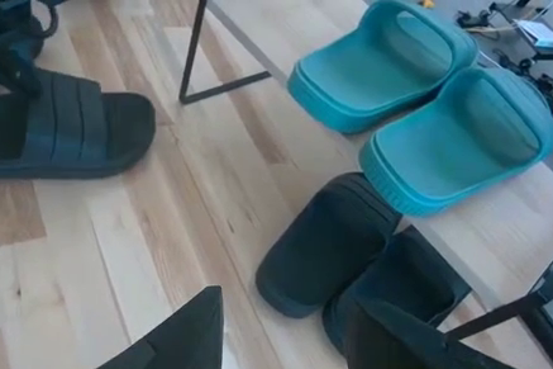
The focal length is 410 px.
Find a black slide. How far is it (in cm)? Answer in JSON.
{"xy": [337, 235], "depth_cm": 45.0}
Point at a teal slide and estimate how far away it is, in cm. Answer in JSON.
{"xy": [382, 69], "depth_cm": 38.1}
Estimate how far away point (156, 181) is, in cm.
46.0
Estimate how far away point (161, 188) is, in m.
0.457
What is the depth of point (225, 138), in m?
0.522
